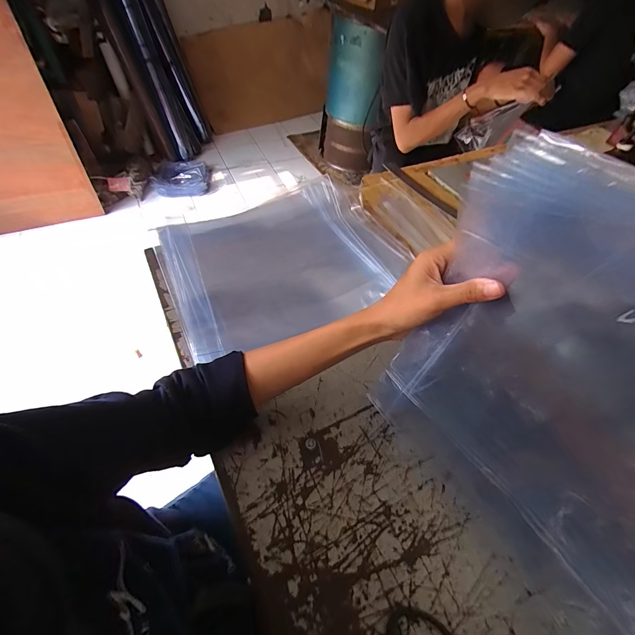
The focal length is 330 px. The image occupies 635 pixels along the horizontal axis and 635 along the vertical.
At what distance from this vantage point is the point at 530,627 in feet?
0.947

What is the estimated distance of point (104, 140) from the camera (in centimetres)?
192.6

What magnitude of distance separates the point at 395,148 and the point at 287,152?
1.576 meters

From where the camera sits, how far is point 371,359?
43.9 centimetres

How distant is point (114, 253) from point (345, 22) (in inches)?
68.39

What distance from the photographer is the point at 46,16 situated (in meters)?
1.455

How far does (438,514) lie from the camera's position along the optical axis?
33.6 centimetres

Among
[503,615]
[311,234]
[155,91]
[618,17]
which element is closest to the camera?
[503,615]

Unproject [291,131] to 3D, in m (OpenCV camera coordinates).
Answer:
(-0.195, -1.417, 2.544)

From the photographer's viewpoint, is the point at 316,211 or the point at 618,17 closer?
the point at 316,211

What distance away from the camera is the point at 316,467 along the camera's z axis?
35.6 cm

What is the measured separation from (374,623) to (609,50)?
2.101 meters

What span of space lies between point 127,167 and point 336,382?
2.008 m

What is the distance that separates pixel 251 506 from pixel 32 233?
1988 millimetres

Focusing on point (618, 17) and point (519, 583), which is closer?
point (519, 583)

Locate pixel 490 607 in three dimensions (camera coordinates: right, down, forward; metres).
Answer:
(0.153, 0.257, 0.295)

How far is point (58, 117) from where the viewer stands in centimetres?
147.6

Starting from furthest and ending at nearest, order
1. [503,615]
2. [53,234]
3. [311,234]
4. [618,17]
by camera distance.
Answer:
[53,234] > [618,17] > [311,234] > [503,615]

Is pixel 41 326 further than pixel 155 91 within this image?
No

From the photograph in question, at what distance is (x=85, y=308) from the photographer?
1851mm

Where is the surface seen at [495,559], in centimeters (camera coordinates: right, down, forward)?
(16.9, 23.0, 31.6)

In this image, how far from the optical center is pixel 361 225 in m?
0.560

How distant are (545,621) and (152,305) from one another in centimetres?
217.0
